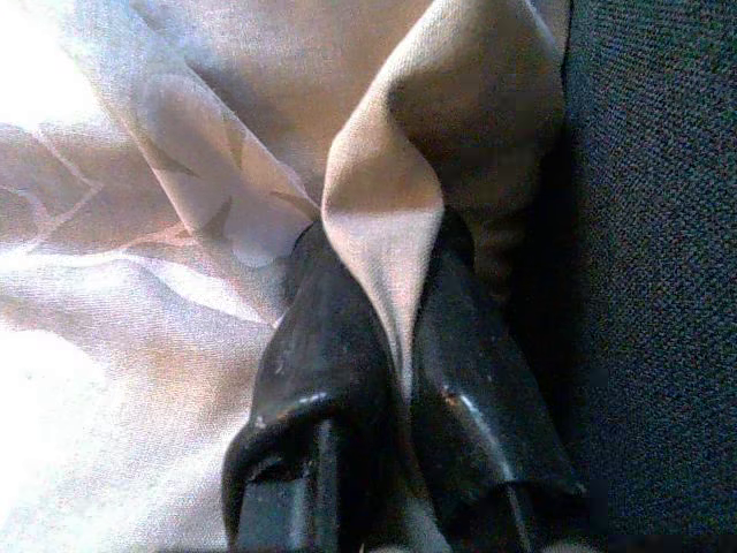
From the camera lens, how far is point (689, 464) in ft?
0.282

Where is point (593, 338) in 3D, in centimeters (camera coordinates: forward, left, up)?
(10.4, -5.2, -1.5)

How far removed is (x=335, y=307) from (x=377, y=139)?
0.087ft

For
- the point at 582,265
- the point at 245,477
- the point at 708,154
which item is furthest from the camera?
the point at 582,265

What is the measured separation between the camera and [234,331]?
0.290 ft

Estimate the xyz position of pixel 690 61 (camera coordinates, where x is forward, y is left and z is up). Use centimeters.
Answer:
(8.1, -5.8, 3.8)

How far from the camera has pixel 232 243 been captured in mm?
90

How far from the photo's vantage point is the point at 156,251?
0.313ft

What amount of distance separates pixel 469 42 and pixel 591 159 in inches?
1.67

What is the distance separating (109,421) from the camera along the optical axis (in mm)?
86

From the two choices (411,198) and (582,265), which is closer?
(411,198)

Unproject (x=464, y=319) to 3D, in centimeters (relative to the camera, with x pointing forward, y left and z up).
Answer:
(6.0, -1.3, -0.6)

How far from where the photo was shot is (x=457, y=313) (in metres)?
0.061

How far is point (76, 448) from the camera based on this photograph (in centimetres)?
8.5

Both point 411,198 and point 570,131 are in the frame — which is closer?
point 411,198

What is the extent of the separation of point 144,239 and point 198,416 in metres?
0.039

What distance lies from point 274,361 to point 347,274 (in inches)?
0.61

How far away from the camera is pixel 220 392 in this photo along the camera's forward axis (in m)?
0.084

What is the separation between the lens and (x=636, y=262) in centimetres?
9.3

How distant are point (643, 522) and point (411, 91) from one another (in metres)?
0.099

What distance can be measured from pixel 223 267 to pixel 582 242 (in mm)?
78

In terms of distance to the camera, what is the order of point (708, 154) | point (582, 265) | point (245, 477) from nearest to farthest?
point (245, 477) → point (708, 154) → point (582, 265)

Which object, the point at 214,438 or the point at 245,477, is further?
the point at 214,438
